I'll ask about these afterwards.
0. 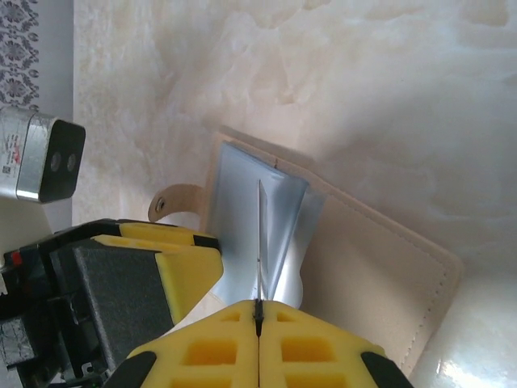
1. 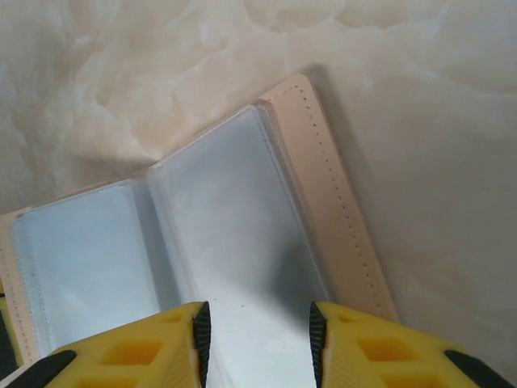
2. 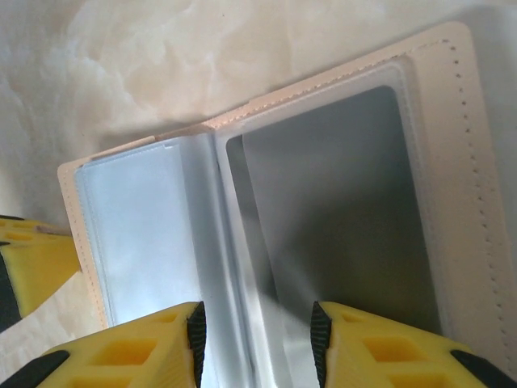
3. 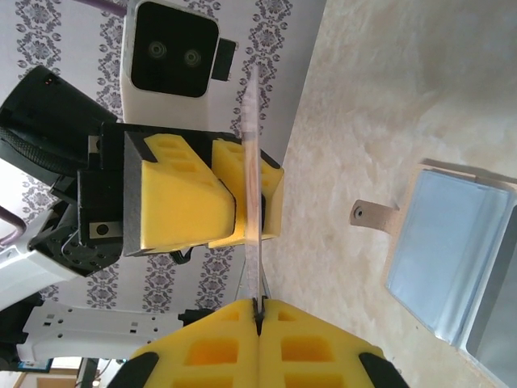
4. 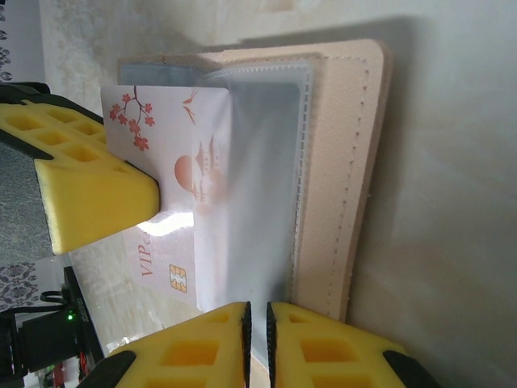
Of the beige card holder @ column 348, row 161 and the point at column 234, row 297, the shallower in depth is the beige card holder @ column 348, row 161.
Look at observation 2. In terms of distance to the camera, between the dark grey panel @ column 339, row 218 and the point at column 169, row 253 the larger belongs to the point at column 169, row 253.
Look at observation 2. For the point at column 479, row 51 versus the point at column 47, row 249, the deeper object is the point at column 47, row 249.
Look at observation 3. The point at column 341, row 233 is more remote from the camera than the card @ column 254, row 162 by 26 cm.
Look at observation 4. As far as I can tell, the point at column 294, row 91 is 7 cm from the camera.
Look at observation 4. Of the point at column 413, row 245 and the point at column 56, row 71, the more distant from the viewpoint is the point at column 56, row 71.
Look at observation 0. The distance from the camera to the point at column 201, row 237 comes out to 20 cm.
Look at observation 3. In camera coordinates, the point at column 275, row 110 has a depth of 68 cm.
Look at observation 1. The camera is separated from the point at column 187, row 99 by 13 cm.
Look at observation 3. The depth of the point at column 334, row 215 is 38 cm.
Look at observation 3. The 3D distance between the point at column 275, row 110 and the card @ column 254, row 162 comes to 62 cm.
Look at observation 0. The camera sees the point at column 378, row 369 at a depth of 6 cm.
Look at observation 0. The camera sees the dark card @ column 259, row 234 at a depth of 17 cm.
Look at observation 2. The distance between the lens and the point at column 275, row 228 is 10 cm.
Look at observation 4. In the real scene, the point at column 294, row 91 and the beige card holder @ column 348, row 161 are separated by 2 cm, point to point.
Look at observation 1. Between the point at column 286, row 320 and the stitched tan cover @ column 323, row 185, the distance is 5 cm.
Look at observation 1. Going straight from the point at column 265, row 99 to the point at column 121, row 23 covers 9 cm.
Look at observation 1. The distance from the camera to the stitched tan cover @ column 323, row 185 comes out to 10 cm.
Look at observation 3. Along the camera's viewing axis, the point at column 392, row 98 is 30 cm out.
